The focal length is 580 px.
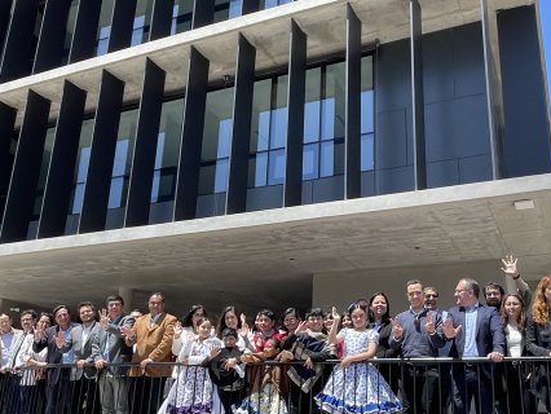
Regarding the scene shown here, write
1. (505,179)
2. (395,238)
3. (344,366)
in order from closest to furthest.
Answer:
(344,366)
(505,179)
(395,238)

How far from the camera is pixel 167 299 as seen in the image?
15.6 metres

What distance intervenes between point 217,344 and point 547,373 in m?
3.91

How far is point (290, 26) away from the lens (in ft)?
38.9

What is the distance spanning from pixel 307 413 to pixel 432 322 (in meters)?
1.99

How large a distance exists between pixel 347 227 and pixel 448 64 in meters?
4.53

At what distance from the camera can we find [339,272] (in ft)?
40.1

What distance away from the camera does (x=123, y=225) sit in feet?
42.4

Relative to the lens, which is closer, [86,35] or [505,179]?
[505,179]

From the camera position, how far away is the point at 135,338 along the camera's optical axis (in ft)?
27.1

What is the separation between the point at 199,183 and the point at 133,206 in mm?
1950

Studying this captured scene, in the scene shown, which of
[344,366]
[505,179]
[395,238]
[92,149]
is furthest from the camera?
[92,149]

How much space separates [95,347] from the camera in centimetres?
839

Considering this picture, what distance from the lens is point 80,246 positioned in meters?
11.4

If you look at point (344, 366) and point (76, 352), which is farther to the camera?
point (76, 352)

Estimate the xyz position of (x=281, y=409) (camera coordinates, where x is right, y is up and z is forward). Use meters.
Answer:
(0.07, -2.36, 6.67)

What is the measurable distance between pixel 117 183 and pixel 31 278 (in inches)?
121

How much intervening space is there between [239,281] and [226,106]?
4.25m

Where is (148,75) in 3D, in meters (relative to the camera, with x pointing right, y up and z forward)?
(-2.78, 2.87, 13.12)

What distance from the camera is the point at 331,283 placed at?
12.3 m

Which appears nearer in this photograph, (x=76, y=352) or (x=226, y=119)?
(x=76, y=352)

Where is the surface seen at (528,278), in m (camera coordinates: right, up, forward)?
(5.32, -1.51, 11.92)

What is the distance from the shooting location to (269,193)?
41.5 feet
